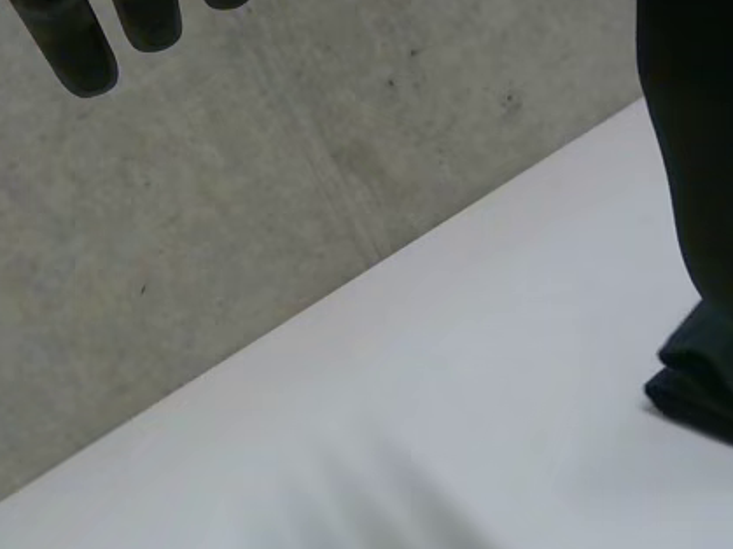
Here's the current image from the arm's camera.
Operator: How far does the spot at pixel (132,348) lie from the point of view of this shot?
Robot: Measured from the camera, the spot at pixel (132,348) is 25.1 inches away.
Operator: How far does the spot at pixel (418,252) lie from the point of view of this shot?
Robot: Measured from the camera, the spot at pixel (418,252) is 26.6 inches away.
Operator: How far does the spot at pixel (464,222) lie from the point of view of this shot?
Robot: Measured from the camera, the spot at pixel (464,222) is 26.9 inches away.
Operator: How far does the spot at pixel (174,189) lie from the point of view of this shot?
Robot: Measured from the camera, the spot at pixel (174,189) is 24.7 inches away.
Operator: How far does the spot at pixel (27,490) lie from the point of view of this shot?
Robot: Measured from the camera, the spot at pixel (27,490) is 24.2 inches away.
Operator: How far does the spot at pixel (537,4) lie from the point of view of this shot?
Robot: Measured from the camera, the spot at pixel (537,4) is 28.2 inches away.
